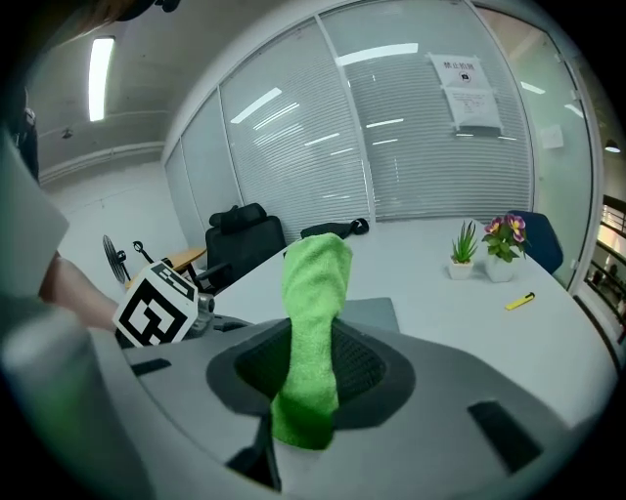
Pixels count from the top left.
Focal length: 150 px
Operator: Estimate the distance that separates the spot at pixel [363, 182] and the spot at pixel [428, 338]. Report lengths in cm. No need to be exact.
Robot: About 81 cm
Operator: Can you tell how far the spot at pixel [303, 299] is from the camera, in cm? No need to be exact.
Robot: About 10 cm
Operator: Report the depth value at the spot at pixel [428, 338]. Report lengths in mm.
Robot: About 171 mm
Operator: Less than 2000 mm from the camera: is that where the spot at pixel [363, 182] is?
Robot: Yes
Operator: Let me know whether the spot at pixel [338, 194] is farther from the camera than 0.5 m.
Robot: Yes
